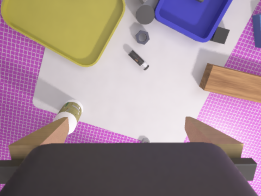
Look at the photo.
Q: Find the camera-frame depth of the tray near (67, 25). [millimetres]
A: 413
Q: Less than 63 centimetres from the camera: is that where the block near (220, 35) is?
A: Yes.
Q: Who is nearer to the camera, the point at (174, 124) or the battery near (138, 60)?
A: battery near (138, 60)
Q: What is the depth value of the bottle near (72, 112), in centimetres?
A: 41.1
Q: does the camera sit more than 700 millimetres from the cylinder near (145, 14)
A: No.
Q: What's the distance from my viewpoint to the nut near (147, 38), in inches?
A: 16.4
